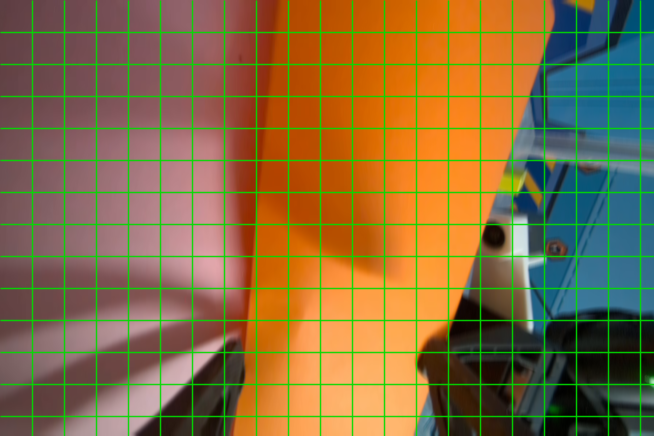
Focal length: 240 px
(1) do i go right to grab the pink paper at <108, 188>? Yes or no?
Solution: No.
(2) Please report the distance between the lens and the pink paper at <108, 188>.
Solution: It's 2.5 inches away.
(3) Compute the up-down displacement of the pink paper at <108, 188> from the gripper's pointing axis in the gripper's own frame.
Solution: It's 2.6 inches up.
